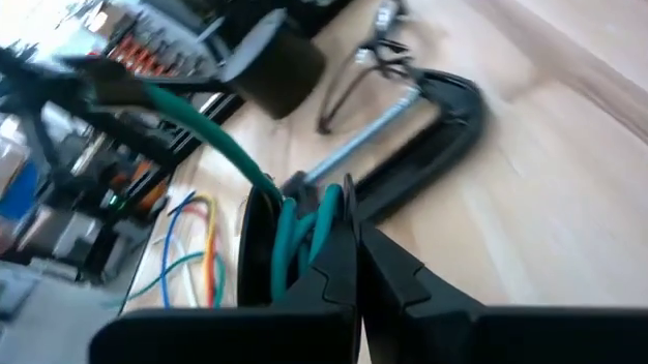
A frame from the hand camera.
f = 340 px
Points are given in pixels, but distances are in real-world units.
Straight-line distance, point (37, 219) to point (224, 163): 307.1 centimeters.
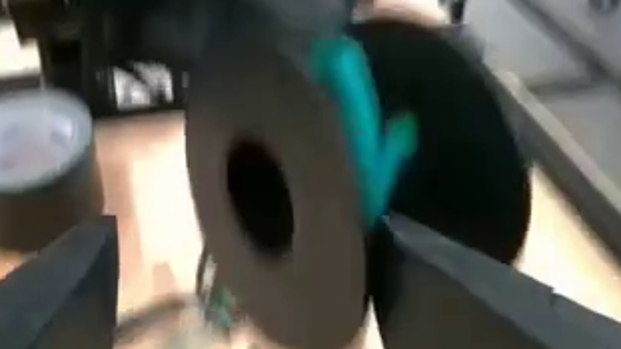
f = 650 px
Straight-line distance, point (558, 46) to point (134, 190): 204.3 centimeters.
